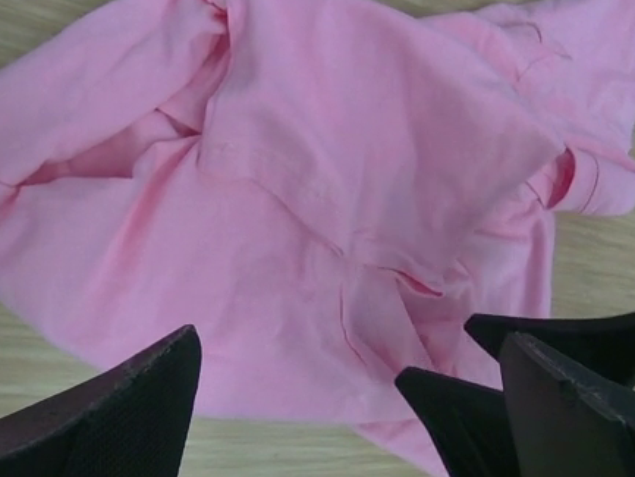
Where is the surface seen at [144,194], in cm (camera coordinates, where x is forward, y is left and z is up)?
(27.4, 7.9, 2.0)

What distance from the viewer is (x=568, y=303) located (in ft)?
1.373

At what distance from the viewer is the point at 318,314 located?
1.084 ft

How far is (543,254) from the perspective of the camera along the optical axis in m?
0.401

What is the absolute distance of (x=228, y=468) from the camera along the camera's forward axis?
327 millimetres

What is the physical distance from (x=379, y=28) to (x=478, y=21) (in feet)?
0.241

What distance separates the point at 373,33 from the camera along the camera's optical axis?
0.289m

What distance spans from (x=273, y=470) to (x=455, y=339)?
0.460 feet

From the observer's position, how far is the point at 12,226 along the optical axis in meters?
0.258

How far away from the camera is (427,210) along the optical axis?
0.334m

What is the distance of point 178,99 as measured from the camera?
288 mm

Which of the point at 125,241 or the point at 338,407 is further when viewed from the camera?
the point at 338,407

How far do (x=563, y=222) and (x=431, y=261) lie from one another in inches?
5.16

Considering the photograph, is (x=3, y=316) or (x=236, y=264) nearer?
(x=3, y=316)

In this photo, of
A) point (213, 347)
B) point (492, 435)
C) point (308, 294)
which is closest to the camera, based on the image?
point (492, 435)

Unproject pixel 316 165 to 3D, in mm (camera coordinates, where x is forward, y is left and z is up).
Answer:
(286, 0, 36)

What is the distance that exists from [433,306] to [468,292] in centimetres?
3.1

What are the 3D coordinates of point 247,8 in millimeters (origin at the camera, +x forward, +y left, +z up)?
(280, 32, 108)

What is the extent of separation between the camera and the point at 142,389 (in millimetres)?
108

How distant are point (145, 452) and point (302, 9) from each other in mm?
232

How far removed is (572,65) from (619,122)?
0.208ft

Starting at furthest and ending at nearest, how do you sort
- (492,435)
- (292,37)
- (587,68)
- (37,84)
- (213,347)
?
(587,68)
(213,347)
(292,37)
(37,84)
(492,435)

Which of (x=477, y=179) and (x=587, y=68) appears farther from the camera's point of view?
(x=587, y=68)
